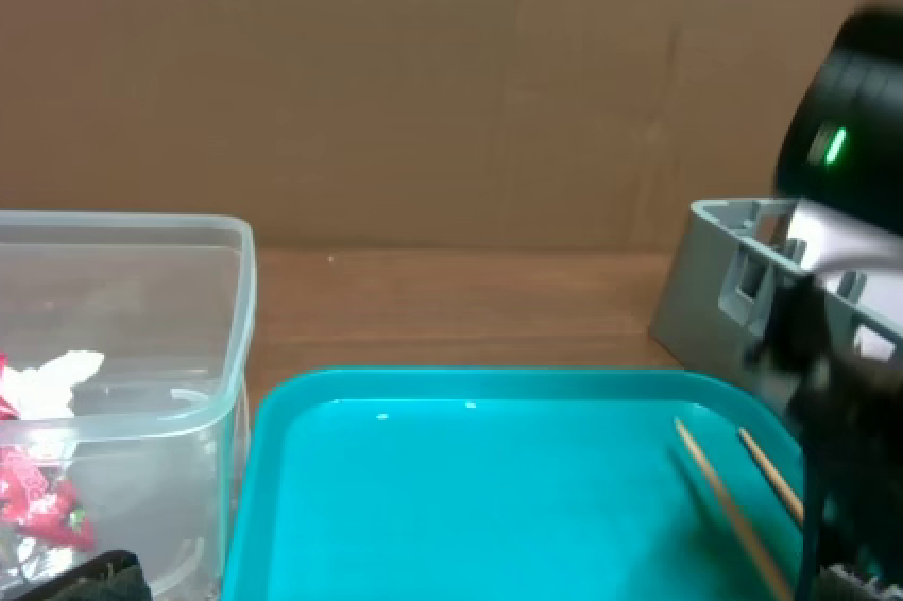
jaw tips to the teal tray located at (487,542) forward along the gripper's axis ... 0.179 meters
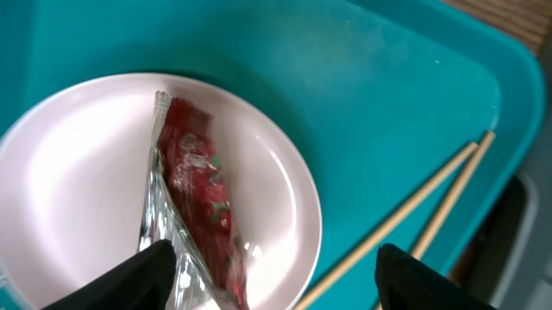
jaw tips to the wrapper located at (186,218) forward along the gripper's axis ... 0.036 meters
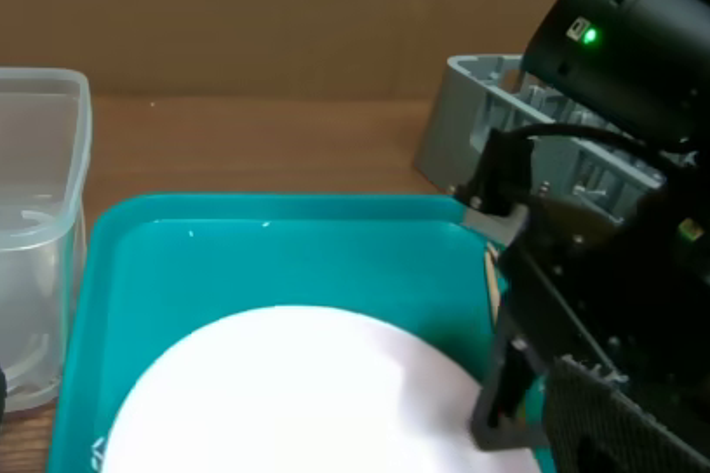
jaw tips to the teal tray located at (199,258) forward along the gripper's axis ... 0.241 meters
